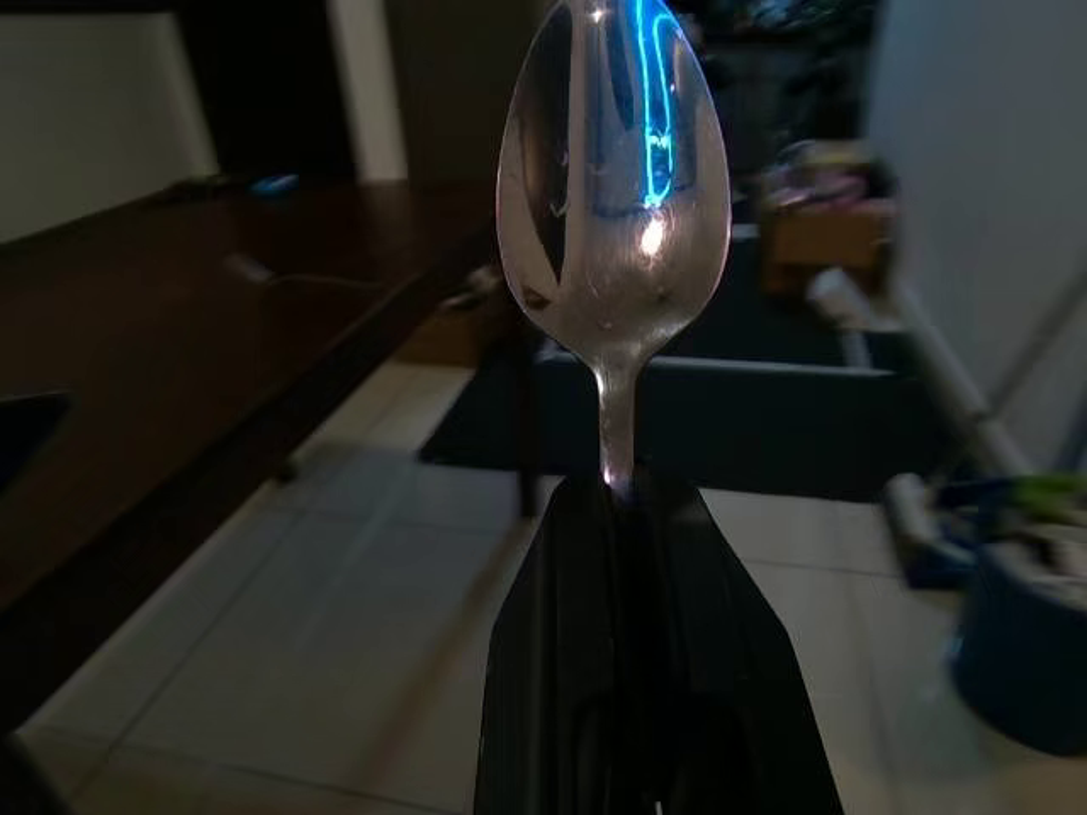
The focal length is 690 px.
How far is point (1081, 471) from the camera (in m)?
1.193
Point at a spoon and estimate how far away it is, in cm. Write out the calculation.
Location: (613, 170)
Edge pixels: (501, 250), (726, 250)
Apparent size = 726 - 501 = 225 px
Physical size ~ 3.9 cm
Depth = focal length * physical size / apparent size = 690 * 3.9 / 225 = 12.0 cm
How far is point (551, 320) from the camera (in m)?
0.119
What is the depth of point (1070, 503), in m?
1.018
